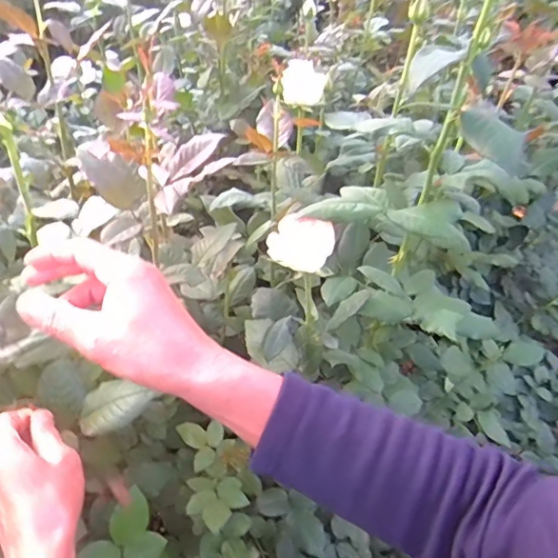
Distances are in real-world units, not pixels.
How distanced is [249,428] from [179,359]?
0.068 meters

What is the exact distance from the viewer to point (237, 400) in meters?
0.351

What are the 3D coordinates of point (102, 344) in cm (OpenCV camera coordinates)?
(-11.1, 4.1, 33.8)

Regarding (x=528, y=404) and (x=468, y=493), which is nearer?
(x=468, y=493)

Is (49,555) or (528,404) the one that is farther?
(528,404)

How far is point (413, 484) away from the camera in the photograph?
1.180 ft

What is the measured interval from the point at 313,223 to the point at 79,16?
0.744 metres

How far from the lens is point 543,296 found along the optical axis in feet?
3.876

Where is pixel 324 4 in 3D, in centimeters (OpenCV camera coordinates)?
(12.5, -75.8, 148.2)

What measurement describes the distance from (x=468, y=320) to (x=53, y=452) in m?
0.476

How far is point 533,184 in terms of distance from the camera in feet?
3.248

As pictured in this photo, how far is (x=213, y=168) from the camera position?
2.070ft

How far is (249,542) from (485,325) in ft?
1.596

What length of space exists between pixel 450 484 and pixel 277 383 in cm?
13.7

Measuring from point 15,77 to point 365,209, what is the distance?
0.628 meters

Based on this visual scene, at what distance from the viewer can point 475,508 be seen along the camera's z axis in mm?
359

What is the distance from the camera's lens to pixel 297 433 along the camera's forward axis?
36.0 cm

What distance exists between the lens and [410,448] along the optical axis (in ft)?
1.222

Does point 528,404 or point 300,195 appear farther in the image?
point 528,404

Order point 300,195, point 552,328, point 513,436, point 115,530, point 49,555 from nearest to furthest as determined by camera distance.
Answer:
point 49,555 < point 115,530 < point 300,195 < point 513,436 < point 552,328

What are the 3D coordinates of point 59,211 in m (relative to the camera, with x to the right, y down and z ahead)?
(-0.187, -0.057, 0.457)

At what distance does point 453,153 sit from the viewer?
0.539 meters

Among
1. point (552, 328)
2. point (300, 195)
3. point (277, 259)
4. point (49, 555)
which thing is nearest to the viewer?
point (49, 555)
